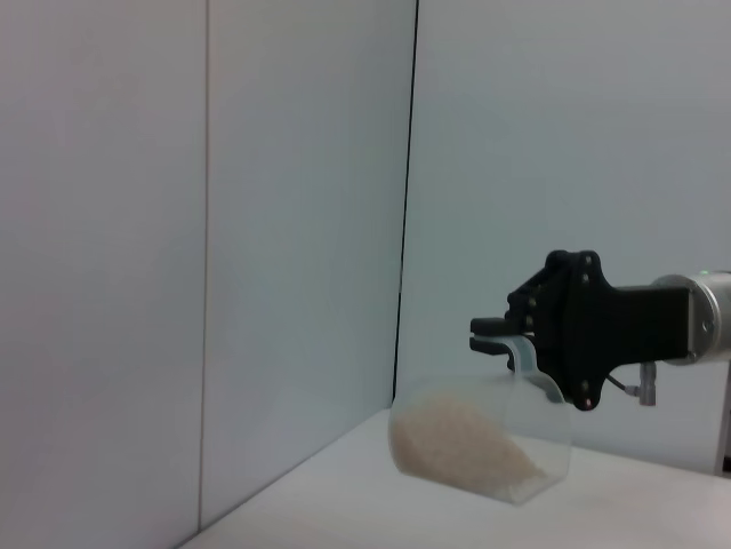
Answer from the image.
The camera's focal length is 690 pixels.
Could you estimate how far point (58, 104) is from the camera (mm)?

The depth is 450 mm.

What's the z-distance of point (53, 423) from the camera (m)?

0.471 m.

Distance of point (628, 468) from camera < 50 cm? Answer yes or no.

No.

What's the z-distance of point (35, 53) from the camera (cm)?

Roughly 43.1 cm.

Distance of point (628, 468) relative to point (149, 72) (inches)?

I get 26.0 in.

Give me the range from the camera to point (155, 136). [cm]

The depth is 52.7 cm.

